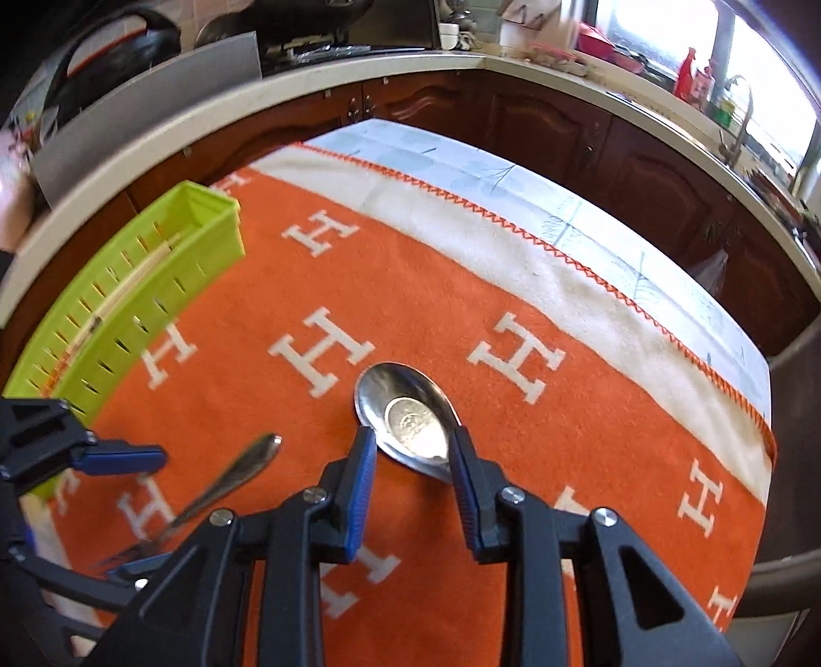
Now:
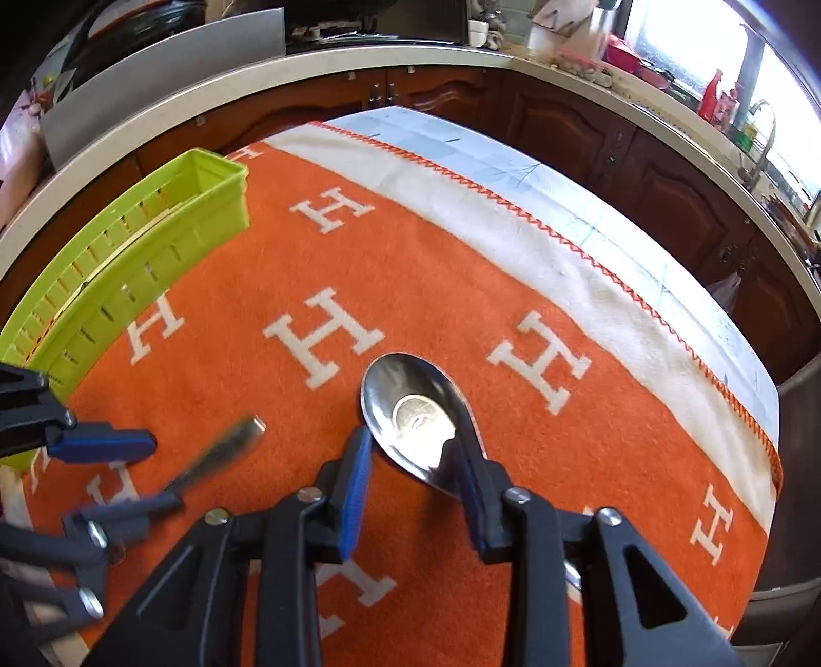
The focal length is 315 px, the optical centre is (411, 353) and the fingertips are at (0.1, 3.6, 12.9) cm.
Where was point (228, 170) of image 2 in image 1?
[220, 203]
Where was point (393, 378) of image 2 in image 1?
[381, 385]
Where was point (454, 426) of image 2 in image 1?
[439, 422]
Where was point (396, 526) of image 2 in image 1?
[397, 510]
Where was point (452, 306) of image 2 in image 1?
[434, 314]
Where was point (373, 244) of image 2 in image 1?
[359, 263]
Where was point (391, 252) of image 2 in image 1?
[376, 269]
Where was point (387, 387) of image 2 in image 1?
[377, 393]
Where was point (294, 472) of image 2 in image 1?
[305, 471]
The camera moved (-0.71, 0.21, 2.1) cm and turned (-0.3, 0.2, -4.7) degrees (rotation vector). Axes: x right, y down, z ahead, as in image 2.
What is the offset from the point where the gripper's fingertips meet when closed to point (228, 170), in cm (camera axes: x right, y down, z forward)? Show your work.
Same point in image 1: (220, 203)
Lens distortion: too large to triangulate
Depth ≈ 16.7 cm
Right of the camera ≈ -13.0 cm
Down from the camera ≈ -13.0 cm
From the fingertips = (right, down, depth) - fingertips = (-13.0, -13.0, 16.7) - (0.1, 3.6, 12.9) = (-13.1, -16.6, 3.8) cm
Between the fingers? no
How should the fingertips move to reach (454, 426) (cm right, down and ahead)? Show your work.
Same point in image 1: (439, 422)
Lens distortion: small
Corrected for the turn = (439, 422) rotated by (0.3, -0.2, 4.7) degrees = (432, 422)
Disparity in x = 432 - 454 = -22 px
Pixels from centre = 432 - 411 = 21 px
Depth = (focal length × move right - pixels from centre × move ahead) / disparity = (315 × (-0.71) - 21 × 2.1) / (-22) = (-223.65 - 44.1) / (-22) = -267.75 / (-22) = 12.2 cm
Right of the camera = (x - centre x) × depth / focal length = (454 - 411) × 12.2 / 315 = 1.7 cm
Down from the camera = (y - centre y) × depth / focal length = (426 - 353) × 12.2 / 315 = 2.8 cm
From the fingertips = (right, down, depth) - fingertips = (1.7, 2.8, 12.2) - (0.1, 3.6, 12.9) = (1.6, -0.8, -0.7) cm
Between the fingers? yes
